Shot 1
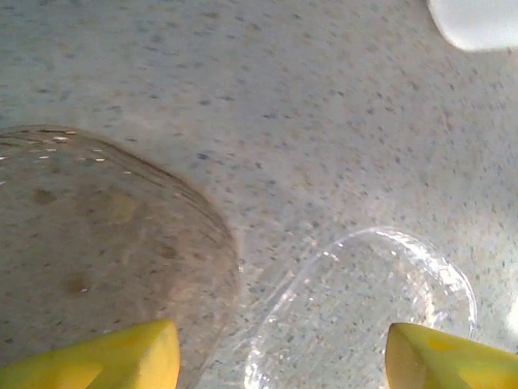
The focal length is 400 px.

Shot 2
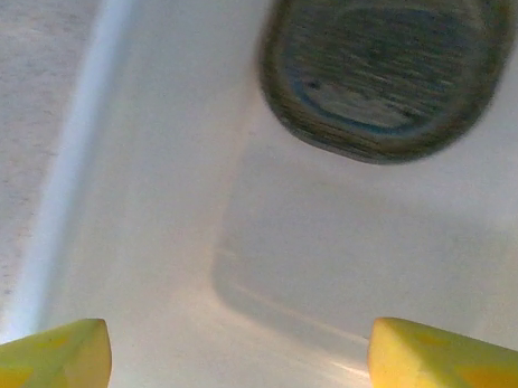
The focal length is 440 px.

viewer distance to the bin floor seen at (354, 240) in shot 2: 311mm
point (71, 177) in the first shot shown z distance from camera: 187mm
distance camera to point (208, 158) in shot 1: 203mm
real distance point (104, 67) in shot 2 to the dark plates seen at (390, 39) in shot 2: 200mm
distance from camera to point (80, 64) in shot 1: 179mm
